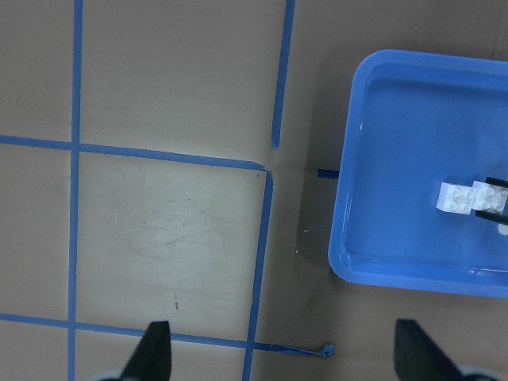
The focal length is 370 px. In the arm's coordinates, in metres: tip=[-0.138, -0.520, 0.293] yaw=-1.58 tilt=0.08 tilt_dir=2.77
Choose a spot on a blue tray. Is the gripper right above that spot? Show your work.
Blue tray: at (427, 118)
Where the gripper would land: (272, 195)
Error right in the image ≈ 0.181 m
Error up in the image ≈ 0.091 m
Image right, in the arm's axes = (cos(yaw), sin(yaw)) = (cos(-1.58), sin(-1.58)) = (-0.009, -1.000)
Image up, in the arm's axes = (-sin(yaw), cos(yaw)) = (1.000, -0.009)
Move = error right × image right + error up × image up = 0.181 × (-0.009, -1.000) + 0.091 × (1.000, -0.009) = (0.089, -0.182) m
Target = tip + move = (-0.138, -0.520) + (0.089, -0.182) = (-0.049, -0.702) m
Distance to move = √(0.089² + (-0.182)²) = 0.203 m
Lined up (within 0.02 m)? 0.203 ≥ 0.02, so no
